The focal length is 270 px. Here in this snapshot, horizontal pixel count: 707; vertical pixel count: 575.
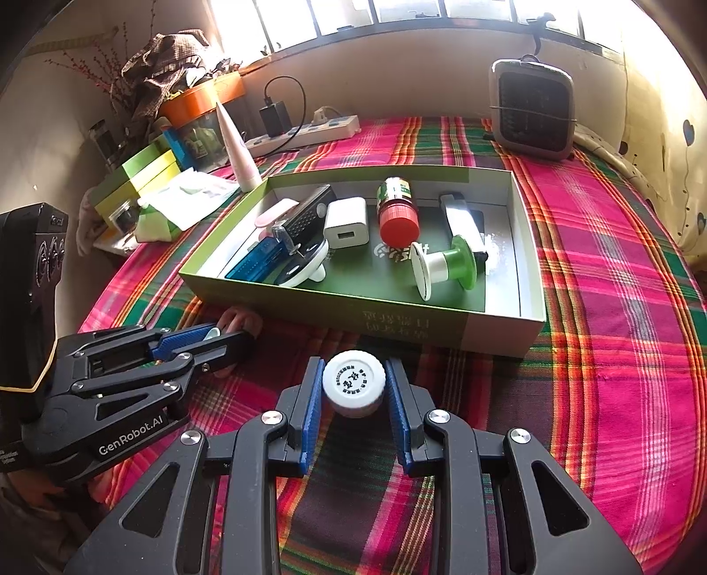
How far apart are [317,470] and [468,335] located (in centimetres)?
9.8

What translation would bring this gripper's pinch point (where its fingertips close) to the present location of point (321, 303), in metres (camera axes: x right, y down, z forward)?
(-0.017, -0.033, 0.011)

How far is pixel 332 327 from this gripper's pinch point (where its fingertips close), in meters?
0.037

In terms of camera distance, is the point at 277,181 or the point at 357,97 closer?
the point at 277,181

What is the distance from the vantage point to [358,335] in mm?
156

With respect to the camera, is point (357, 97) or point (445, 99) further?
point (357, 97)

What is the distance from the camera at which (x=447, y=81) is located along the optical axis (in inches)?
15.03

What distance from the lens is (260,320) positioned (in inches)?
6.68

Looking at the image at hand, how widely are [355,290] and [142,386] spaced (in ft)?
0.451

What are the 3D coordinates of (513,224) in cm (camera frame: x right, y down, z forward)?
(12.3, -5.5, 17.6)

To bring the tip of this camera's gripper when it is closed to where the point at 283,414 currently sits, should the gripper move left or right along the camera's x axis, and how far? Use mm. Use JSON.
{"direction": "left", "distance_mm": 23}

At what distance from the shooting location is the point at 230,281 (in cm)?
15.8

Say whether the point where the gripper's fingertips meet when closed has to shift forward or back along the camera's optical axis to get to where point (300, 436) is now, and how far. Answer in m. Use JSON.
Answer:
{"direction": "back", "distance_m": 0.056}

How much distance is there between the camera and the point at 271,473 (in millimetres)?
62

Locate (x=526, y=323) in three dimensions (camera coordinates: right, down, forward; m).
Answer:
(0.077, 0.012, 0.102)

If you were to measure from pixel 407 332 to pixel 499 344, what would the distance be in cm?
4.8

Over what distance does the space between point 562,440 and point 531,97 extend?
1.167 feet

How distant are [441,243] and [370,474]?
15.8 centimetres

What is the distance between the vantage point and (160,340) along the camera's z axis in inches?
5.18

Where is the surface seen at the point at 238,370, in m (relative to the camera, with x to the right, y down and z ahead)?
(-0.072, 0.047, 0.159)

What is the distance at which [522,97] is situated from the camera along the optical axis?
0.706ft

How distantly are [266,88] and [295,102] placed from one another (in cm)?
9.2

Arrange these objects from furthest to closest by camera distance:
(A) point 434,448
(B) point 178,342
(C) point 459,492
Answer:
(B) point 178,342
(A) point 434,448
(C) point 459,492

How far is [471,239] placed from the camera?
0.559 ft

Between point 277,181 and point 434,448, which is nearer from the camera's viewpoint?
point 434,448

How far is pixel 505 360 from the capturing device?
0.410 feet

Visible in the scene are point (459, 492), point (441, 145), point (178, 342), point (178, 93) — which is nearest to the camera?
point (459, 492)
